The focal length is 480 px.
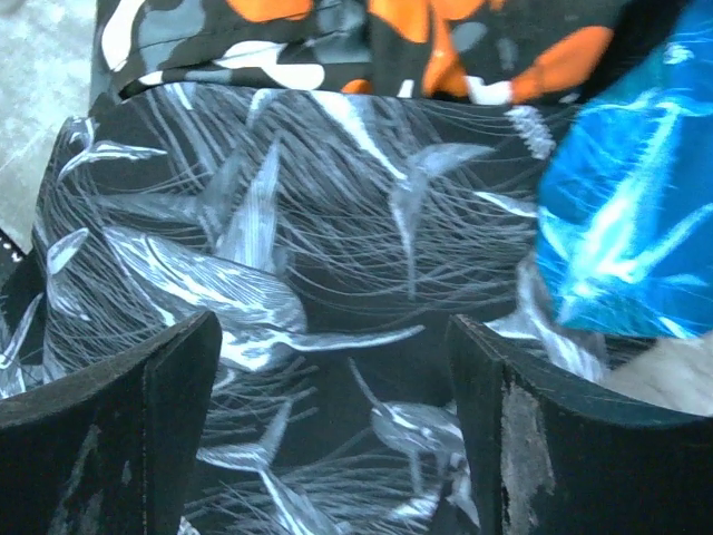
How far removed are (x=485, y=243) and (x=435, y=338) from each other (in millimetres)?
39

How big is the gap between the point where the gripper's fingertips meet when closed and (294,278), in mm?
34

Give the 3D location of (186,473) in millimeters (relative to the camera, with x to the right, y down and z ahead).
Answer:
(-41, 50, 117)

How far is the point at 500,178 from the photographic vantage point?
17.4 cm

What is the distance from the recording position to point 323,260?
174 millimetres

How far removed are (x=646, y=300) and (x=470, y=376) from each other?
0.09m

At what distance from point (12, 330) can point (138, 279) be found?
10.1cm

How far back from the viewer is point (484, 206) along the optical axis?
0.577 feet

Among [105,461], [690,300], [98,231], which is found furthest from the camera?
[98,231]

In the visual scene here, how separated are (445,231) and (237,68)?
0.09 m

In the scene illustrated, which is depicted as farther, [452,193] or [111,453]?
[452,193]

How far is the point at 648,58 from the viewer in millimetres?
176

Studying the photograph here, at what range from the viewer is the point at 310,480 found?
0.577ft

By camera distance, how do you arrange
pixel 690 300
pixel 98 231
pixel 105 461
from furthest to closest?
pixel 98 231
pixel 690 300
pixel 105 461

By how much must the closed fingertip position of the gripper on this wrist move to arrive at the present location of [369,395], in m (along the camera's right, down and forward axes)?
(0.012, 0.029, 0.028)

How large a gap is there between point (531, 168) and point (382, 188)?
0.06 metres

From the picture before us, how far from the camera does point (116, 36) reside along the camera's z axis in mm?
170

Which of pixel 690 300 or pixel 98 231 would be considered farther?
pixel 98 231

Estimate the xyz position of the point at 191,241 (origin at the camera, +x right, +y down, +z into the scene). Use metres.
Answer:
(-0.060, -0.010, 0.175)

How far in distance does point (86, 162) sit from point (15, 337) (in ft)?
0.36

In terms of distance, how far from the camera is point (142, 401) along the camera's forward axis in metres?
0.09

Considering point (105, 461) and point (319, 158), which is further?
point (319, 158)

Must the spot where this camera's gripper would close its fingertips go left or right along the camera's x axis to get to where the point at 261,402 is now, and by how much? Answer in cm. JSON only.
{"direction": "left", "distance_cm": 2.8}

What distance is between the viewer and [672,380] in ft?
0.74

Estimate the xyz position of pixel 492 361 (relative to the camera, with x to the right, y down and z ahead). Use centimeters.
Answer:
(2.8, 1.9, 9.9)

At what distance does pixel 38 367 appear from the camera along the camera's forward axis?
9.21 inches

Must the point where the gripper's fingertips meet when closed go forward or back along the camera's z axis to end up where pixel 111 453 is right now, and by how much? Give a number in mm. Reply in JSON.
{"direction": "back", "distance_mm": 69}
